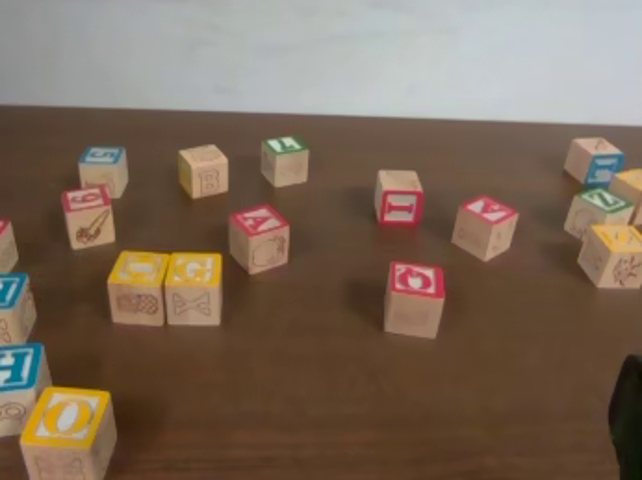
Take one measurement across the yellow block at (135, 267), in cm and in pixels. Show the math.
True span ≈ 3.0 cm
Edge pixels: (115, 266), (166, 270)
Apparent span = √((166 − 115)² + (270 − 266)²) = 51 px
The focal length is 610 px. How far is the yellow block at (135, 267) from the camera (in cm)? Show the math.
Depth = focal length × true span / apparent span = 610 × 3.0 / 51 = 35.9 cm
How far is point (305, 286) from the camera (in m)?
0.386
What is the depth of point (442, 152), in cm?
56.7
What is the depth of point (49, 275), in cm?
38.6
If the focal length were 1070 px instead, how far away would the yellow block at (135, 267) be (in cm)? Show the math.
Depth = focal length × true span / apparent span = 1070 × 3.0 / 51 = 62.9 cm
